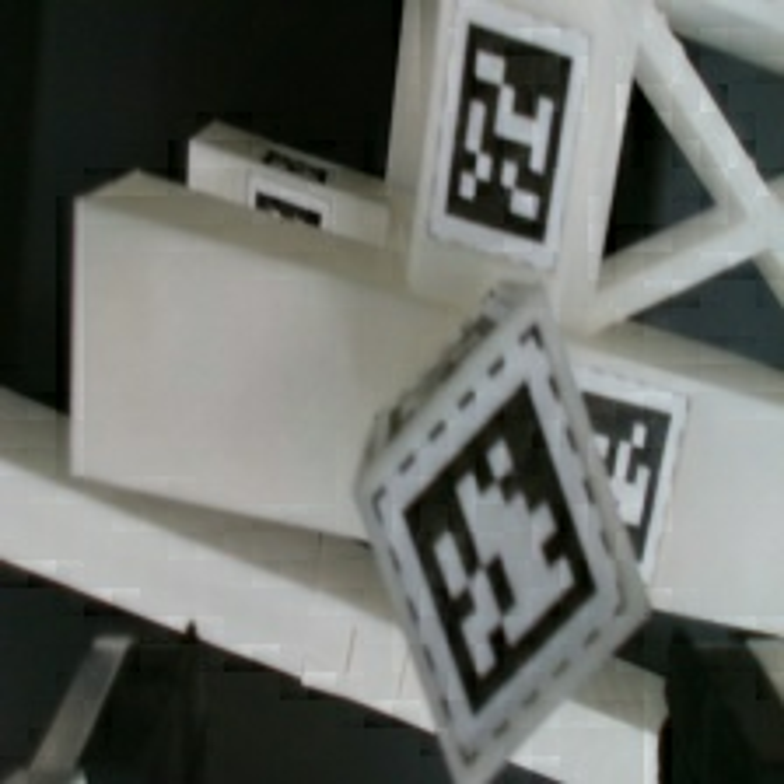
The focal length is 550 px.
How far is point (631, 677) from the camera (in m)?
0.233
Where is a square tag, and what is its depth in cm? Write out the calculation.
Pixel: (509, 134)
Edges: (442, 124), (570, 144)
Size in the image = √((570 − 442)² + (144 − 124)²) = 130 px
True size ≈ 2.4 cm
Distance = focal length × true size / size in the image = 550 × 2.4 / 130 = 10.2 cm
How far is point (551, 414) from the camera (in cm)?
7.5
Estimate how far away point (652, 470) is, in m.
0.115
